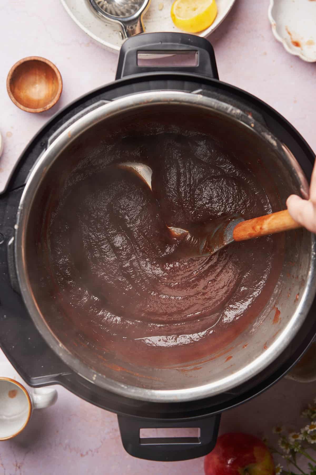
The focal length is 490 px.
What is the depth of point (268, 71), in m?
0.48
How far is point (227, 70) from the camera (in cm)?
47.8
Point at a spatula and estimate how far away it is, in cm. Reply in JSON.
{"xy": [219, 226], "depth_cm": 43.3}
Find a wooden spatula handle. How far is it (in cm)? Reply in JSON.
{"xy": [264, 225], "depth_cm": 36.0}
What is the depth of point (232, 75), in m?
0.48
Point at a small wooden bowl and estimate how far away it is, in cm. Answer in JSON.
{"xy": [34, 84], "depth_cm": 46.8}
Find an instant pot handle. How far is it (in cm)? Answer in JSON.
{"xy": [168, 442], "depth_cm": 39.5}
